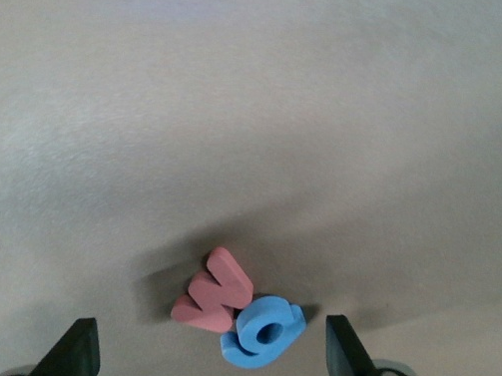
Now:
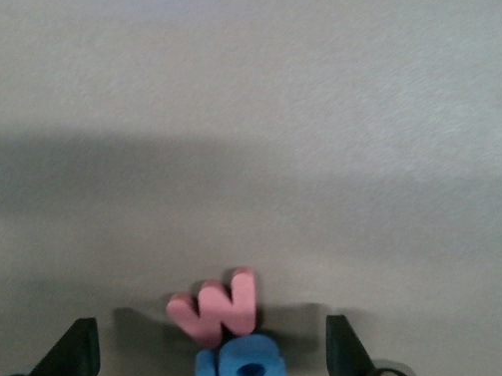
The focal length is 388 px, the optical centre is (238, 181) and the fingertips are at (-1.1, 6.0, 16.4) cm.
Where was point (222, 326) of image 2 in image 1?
[225, 307]
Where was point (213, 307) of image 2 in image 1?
[207, 296]
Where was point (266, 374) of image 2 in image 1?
[285, 330]
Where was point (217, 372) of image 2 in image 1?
[239, 345]
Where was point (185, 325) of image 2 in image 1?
[193, 323]
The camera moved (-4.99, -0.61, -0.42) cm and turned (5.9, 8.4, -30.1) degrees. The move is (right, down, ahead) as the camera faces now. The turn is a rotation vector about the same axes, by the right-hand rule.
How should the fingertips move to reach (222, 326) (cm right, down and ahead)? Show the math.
Same point in image 1: (225, 307)
Lens distortion: small
Corrected for the turn = (225, 307) rotated by (-5.9, -8.4, 30.1) degrees = (91, 315)
Shift in x = 91 − 222 = -131 px
Pixels from centre = 91 − 238 = -147 px
Depth = (focal length × move right − pixels from centre × move ahead) ÷ shift = (388 × (-4.99) − (-147) × (-0.42)) ÷ (-131) = (-1936.12 − 61.74) ÷ (-131) = -1997.86 ÷ (-131) = 15.3 cm
Right of the camera = (x − centre x) × depth ÷ focal length = (222 − 238) × 15.3 ÷ 388 = -0.6 cm
Down from the camera = (y − centre y) × depth ÷ focal length = (326 − 181) × 15.3 ÷ 388 = 5.7 cm
Offset = (right, down, depth) − fingertips = (-0.6, 5.7, 15.3) − (-1.1, 6.0, 16.4) = (0.5, -0.3, -1.1) cm
Between the fingers? yes
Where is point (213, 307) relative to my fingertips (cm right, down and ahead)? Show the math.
Same point in image 1: (207, 296)
Lens distortion: small
Corrected for the turn = (207, 296) rotated by (-5.9, -8.4, 30.1) degrees = (81, 295)
Shift in x = 81 − 213 = -132 px
Pixels from centre = 81 − 238 = -157 px
Depth = (focal length × move right − pixels from centre × move ahead) ÷ shift = (388 × (-4.99) − (-157) × (-0.42)) ÷ (-132) = (-1936.12 − 65.94) ÷ (-132) = -2002.06 ÷ (-132) = 15.2 cm
Right of the camera = (x − centre x) × depth ÷ focal length = (213 − 238) × 15.2 ÷ 388 = -1.0 cm
Down from the camera = (y − centre y) × depth ÷ focal length = (307 − 181) × 15.2 ÷ 388 = 4.9 cm
Offset = (right, down, depth) − fingertips = (-1.0, 4.9, 15.2) − (-1.1, 6.0, 16.4) = (0.1, -1.1, -1.2) cm
Between the fingers? maybe
